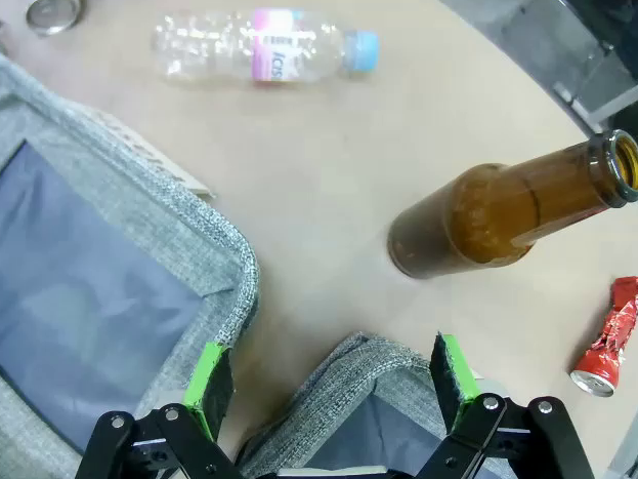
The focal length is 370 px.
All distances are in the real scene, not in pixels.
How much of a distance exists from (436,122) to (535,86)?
146 millimetres

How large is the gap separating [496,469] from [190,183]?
1.118ft

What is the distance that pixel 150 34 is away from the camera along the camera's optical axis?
0.899 ft

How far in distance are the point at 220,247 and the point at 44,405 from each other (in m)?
0.208

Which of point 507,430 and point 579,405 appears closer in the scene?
point 507,430

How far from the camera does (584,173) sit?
112 millimetres

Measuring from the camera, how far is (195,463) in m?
0.072

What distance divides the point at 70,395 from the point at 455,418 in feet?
0.871

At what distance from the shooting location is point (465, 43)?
32.0 cm

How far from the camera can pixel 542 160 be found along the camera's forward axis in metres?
0.135

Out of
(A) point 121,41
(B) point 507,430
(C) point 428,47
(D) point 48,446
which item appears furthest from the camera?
(C) point 428,47

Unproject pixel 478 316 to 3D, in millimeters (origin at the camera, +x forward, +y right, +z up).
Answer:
(279, 130, -62)

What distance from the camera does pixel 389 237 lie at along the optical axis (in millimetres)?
275

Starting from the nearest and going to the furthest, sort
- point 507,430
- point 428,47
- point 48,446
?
point 507,430 < point 48,446 < point 428,47

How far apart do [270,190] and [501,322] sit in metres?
0.216

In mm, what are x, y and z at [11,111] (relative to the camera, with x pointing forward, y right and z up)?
(231, -268, 114)

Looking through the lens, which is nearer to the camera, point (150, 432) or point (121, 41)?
point (150, 432)

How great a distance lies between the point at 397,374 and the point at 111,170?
24.7 cm

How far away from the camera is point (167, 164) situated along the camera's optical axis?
0.251 m

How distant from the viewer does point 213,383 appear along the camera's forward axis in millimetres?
112

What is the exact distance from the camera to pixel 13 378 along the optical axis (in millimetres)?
209

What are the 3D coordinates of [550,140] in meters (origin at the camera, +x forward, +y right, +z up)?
(0.319, 0.235, 0.102)

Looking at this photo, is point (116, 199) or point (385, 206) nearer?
point (116, 199)
